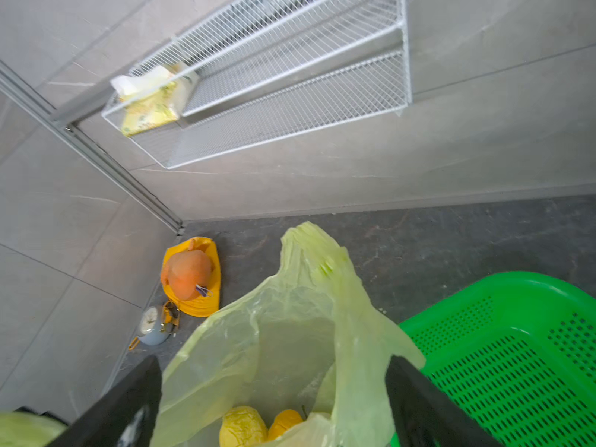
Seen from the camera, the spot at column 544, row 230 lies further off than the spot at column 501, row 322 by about 0.062 metres.
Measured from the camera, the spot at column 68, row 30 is 0.403 metres away.
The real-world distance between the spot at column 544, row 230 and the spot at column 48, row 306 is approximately 1.018 metres.
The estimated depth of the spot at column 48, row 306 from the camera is 0.555 metres.
